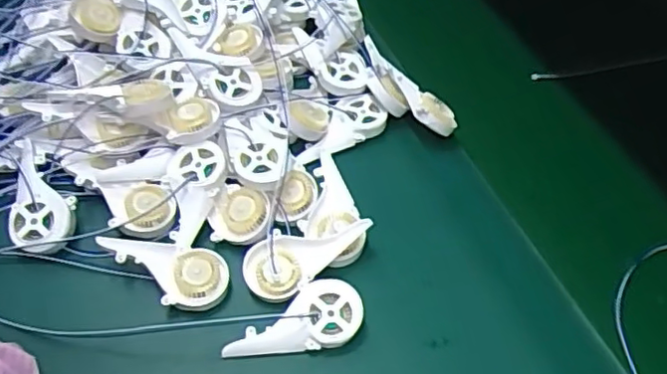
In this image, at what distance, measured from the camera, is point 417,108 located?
52.1cm

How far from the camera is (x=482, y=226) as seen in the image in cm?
48.6

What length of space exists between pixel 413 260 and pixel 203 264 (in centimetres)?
15.3

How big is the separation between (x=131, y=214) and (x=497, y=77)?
453 millimetres

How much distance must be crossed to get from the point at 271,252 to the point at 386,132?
0.16 meters

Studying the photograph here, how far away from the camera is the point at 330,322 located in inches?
16.52

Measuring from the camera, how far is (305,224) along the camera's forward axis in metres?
0.48

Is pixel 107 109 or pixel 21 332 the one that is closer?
pixel 21 332

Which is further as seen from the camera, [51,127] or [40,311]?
[51,127]

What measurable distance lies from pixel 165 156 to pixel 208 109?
50 mm

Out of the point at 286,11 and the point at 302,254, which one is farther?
the point at 286,11

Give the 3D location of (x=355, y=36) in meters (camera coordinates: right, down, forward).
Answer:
(0.021, -0.139, 0.586)

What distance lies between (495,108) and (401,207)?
28.4 centimetres

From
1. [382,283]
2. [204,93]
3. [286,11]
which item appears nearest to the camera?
[382,283]

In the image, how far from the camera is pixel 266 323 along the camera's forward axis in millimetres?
423

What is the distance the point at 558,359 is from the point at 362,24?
0.35 meters

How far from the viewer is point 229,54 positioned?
53.5 cm

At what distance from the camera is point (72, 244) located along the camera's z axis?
46.2 cm

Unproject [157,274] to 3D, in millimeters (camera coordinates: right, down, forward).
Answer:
(-123, 61, 444)

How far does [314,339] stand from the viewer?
41.9cm

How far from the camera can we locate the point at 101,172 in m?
0.49

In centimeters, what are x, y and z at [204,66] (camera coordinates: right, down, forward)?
(-10.4, -9.8, 51.3)

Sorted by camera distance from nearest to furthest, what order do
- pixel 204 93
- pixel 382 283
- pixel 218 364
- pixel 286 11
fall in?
1. pixel 218 364
2. pixel 382 283
3. pixel 204 93
4. pixel 286 11
